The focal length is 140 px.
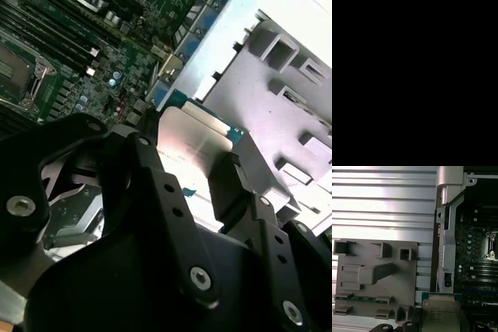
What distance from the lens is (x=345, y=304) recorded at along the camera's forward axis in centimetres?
37.5

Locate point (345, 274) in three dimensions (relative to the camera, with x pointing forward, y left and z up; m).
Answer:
(0.378, 0.189, -0.070)

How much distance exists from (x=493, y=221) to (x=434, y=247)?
0.515 ft

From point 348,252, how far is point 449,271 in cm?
30.1

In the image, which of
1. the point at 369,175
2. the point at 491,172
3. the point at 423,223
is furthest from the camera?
the point at 369,175

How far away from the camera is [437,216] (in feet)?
0.686

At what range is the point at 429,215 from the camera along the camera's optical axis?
36.4cm

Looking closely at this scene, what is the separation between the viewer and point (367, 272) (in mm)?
228

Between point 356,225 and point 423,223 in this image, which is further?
point 356,225

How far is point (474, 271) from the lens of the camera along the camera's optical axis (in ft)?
1.058

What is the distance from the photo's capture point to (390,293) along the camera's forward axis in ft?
1.187

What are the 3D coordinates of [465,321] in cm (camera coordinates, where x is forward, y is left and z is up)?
(11.6, -4.5, -6.3)

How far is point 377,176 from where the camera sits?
1.270 feet

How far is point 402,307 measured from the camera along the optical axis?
35.0 cm

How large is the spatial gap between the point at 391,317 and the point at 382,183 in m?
0.364

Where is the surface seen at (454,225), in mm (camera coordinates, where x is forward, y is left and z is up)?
(207, -60, 35)

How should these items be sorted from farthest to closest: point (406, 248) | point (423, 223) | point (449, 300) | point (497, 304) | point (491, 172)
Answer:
point (423, 223), point (406, 248), point (497, 304), point (491, 172), point (449, 300)

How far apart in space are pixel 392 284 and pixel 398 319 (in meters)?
0.087

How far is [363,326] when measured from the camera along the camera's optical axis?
1.214 ft

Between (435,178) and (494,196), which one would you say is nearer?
(494,196)

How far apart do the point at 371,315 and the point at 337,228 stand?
26.0cm

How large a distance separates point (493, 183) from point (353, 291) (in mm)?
396

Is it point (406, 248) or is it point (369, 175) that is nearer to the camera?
point (406, 248)
